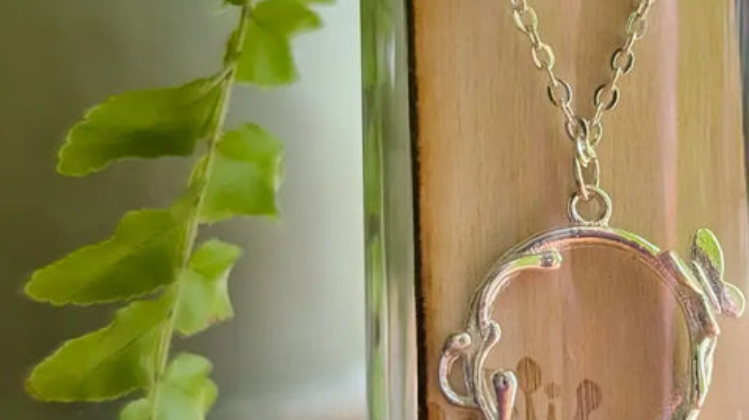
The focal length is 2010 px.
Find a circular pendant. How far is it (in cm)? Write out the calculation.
Pixel: (501, 383)
Endpoints: (482, 417), (721, 270)
Size in pixels = √((721 - 482)² + (417 - 270)²) = 281 px
Physical size ≈ 2.7 cm
Depth = focal length × physical size / size in pixels = 2010 × 2.7 / 281 = 19.3 cm
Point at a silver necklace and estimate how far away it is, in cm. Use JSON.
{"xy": [584, 228], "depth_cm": 19.2}
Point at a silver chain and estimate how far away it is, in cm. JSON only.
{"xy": [543, 52], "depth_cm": 19.5}
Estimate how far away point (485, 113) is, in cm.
19.3
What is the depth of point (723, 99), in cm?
19.8
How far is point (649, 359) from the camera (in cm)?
19.2
